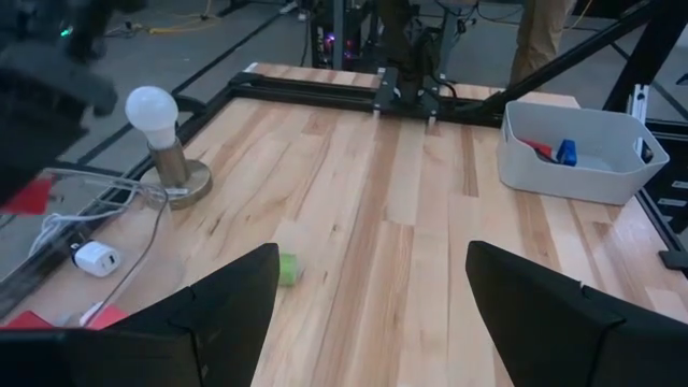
- depth from camera for the spot at x=603, y=123
a) 22 inches
b) 39 inches
c) 13 inches
- a
- how far is it the spot at x=447, y=315 to the spot at x=505, y=31
a) 94 inches
b) 164 inches
- b
- Okay, how far behind the spot at x=180, y=206 does the spot at x=505, y=31 sit?
a) 1097 inches
b) 535 inches
c) 261 inches
d) 127 inches
- d
- distance camera the spot at x=447, y=315
a) 26 inches
b) 15 inches
- b
